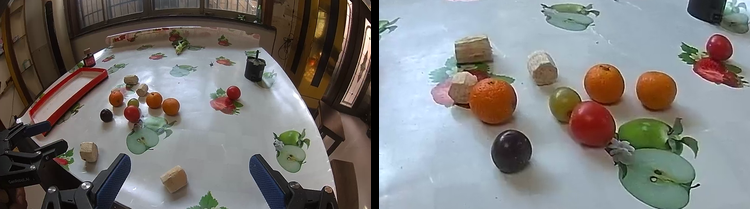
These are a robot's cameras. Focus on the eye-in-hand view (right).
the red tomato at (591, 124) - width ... 3.5 centimetres.
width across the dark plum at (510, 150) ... 2.7 centimetres.
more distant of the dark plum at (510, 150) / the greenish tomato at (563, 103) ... The greenish tomato.
